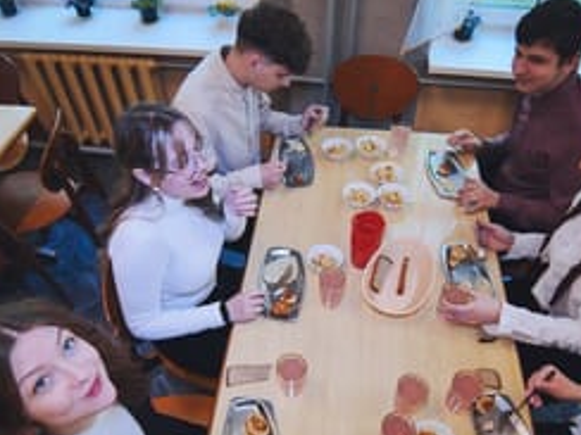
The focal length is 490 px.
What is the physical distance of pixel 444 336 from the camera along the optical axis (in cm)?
150

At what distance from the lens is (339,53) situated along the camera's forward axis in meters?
3.22

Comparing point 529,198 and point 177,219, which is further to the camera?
point 529,198

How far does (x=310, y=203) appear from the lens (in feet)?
6.77

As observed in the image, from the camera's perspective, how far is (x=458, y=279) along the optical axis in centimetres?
169

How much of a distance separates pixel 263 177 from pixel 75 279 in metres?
1.55

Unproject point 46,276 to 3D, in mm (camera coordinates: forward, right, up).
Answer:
(2588, -1251, -334)

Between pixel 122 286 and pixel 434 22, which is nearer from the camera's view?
pixel 122 286

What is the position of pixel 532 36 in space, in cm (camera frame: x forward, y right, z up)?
(200, 98, 70)

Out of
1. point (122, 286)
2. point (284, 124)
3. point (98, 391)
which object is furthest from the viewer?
point (284, 124)

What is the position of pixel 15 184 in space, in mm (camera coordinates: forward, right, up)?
(2867, -1516, 154)

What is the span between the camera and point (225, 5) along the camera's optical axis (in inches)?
135

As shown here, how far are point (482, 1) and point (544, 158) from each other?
5.61ft

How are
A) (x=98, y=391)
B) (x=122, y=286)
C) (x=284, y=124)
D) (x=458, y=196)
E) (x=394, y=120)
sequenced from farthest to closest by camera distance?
(x=394, y=120), (x=284, y=124), (x=458, y=196), (x=122, y=286), (x=98, y=391)

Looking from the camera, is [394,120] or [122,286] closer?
[122,286]

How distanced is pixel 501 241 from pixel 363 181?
2.13 feet

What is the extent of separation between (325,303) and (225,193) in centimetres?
75

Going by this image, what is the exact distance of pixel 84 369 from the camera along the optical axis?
114 cm

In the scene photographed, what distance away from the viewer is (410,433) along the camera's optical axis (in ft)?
3.96

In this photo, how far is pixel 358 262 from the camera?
1.74m

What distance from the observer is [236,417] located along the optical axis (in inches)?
50.9

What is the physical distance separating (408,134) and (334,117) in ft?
4.45

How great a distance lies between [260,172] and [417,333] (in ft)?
3.31
